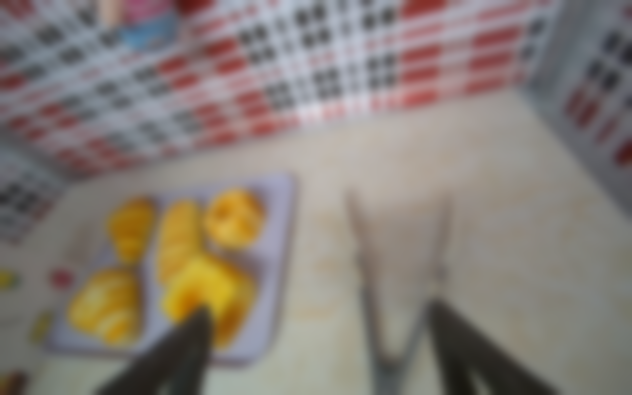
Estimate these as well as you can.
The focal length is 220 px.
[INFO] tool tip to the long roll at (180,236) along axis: 220 millimeters.
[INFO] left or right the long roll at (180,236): Left.
